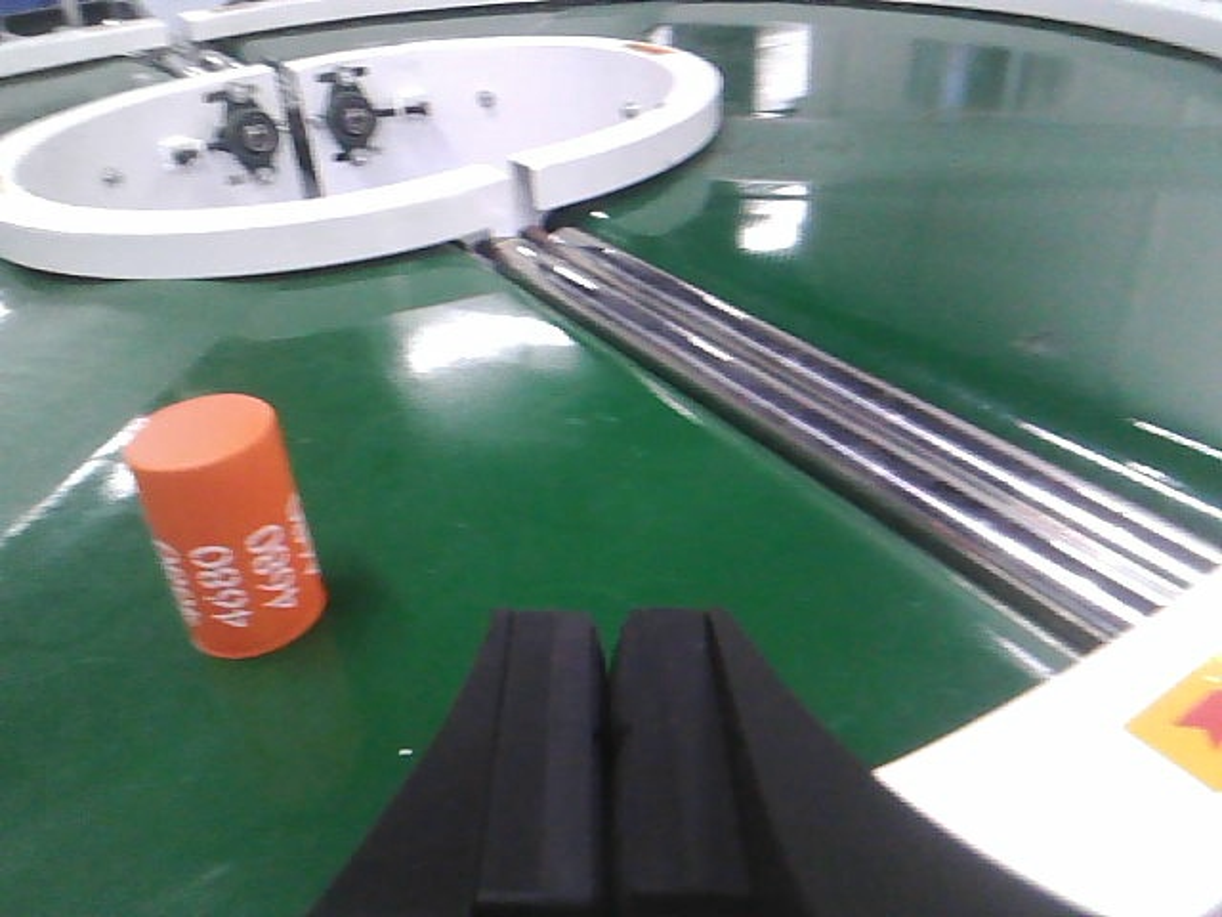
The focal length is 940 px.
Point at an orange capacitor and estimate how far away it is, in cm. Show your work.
Pixel: (226, 526)
Edges: (188, 400), (272, 652)
Size in the image = √((272 − 188)² + (652 − 400)²) = 266 px
Real size ≈ 8.9 cm
Depth = focal length × real size / size in the image = 940 × 8.9 / 266 = 31.5 cm
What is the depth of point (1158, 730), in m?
0.222
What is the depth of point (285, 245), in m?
0.596
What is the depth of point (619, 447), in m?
0.414
